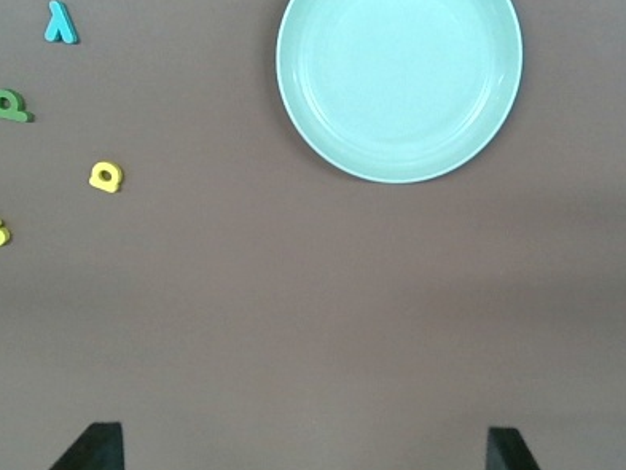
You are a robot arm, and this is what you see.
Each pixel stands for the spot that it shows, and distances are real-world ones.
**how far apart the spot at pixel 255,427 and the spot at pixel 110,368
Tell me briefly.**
Around 6.1 inches, point to point.

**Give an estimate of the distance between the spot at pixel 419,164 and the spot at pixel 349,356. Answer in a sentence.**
That's roughly 7.9 inches.

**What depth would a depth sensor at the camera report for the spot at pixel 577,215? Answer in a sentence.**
I'd say 21.4 inches.

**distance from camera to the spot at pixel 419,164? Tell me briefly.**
Around 20.7 inches.

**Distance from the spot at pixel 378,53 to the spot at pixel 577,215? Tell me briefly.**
Straight line: 9.1 inches.

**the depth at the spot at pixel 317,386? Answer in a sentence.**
I'd estimate 24.2 inches.

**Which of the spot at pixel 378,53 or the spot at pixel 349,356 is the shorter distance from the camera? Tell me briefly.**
Should be the spot at pixel 378,53.

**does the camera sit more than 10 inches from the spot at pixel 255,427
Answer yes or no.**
Yes

